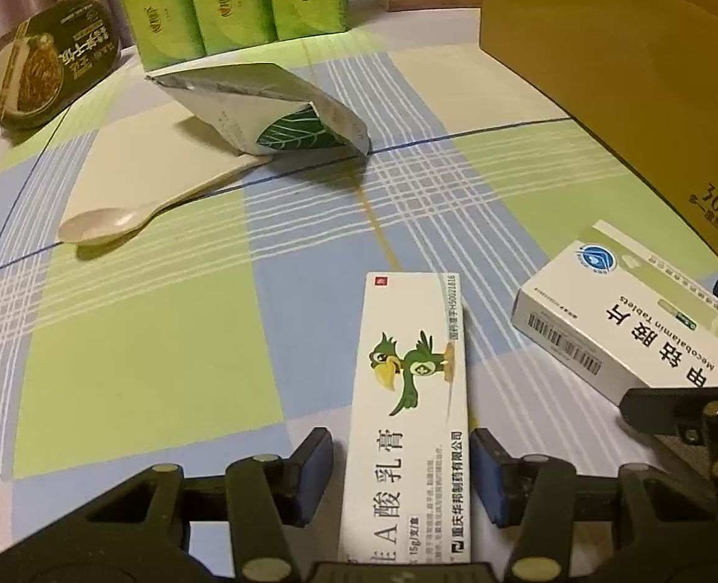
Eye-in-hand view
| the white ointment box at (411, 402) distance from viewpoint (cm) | 14.4 |
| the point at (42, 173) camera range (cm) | 34.7 |
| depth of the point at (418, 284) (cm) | 17.6 |
